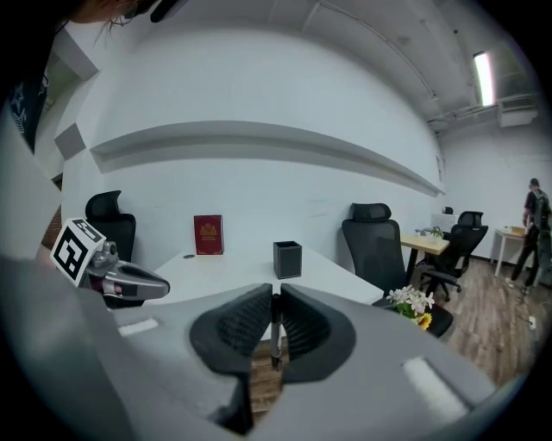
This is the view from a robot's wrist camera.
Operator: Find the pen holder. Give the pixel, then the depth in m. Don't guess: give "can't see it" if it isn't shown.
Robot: (287, 259), 0.429 m
